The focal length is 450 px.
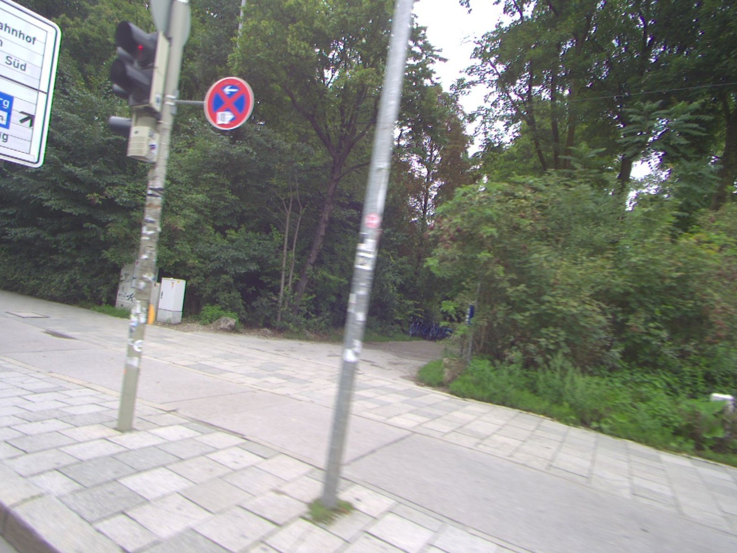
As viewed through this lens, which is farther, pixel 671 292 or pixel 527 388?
pixel 671 292

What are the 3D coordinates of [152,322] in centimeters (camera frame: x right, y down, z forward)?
(-185, 38, 379)

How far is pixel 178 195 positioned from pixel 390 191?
11827 millimetres

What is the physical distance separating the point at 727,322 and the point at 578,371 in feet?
9.12

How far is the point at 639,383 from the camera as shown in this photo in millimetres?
7898

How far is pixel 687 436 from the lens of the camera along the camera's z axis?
6.59m

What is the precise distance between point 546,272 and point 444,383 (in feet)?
8.53

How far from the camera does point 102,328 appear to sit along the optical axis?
9613mm

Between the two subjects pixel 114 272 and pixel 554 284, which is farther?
pixel 114 272

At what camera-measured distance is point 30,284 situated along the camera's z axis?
14.0 meters

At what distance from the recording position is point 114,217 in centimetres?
1206

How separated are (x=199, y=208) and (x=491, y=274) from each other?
871 cm

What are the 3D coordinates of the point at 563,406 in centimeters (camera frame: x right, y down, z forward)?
(302, 194, 717)

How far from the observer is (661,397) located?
7.06 m

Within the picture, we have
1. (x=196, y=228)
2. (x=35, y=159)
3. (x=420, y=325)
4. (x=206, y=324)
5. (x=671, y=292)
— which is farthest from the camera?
(x=420, y=325)

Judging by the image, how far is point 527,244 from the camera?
9.11 meters

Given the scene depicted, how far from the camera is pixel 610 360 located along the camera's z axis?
8.12m

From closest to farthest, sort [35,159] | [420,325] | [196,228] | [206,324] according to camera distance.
[35,159]
[206,324]
[196,228]
[420,325]

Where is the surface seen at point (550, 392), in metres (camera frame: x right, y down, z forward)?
(2.94, 1.81, 7.47)

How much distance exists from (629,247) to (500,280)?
2995 millimetres

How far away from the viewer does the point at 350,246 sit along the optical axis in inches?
779

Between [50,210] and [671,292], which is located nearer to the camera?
[671,292]

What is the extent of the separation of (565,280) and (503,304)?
1231 millimetres
